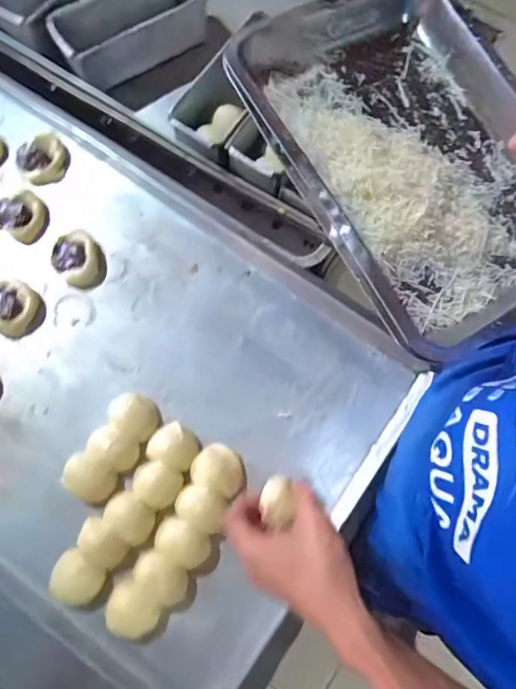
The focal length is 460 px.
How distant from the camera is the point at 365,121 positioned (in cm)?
44.5

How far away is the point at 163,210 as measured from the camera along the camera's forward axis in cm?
59.1

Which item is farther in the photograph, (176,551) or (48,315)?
(48,315)

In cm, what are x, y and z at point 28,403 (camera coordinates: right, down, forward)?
(-26.6, 6.8, 52.7)

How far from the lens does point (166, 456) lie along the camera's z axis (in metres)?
0.489

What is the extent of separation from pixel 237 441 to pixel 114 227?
312 millimetres

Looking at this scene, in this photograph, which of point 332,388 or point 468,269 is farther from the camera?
point 332,388

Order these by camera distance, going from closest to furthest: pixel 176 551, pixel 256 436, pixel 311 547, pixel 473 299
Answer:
pixel 311 547 < pixel 473 299 < pixel 176 551 < pixel 256 436

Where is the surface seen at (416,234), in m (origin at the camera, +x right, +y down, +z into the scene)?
(0.142, -0.098, 0.408)

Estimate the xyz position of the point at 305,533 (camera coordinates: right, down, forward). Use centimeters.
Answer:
(3.8, 15.0, 36.3)

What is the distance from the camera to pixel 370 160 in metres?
0.419

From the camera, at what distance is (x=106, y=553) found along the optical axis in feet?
1.548

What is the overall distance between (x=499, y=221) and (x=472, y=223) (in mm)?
40

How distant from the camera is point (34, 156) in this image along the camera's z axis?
22.79 inches

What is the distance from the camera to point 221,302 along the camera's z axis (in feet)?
1.830

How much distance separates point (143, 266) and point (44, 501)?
0.962ft

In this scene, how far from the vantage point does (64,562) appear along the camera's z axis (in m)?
0.463

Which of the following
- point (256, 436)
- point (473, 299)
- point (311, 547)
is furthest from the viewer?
point (256, 436)

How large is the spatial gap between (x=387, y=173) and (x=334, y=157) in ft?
0.165

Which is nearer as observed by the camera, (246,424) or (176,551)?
(176,551)

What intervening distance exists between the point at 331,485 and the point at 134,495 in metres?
0.214

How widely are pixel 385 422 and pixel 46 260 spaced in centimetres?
45.4

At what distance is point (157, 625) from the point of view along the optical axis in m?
0.469
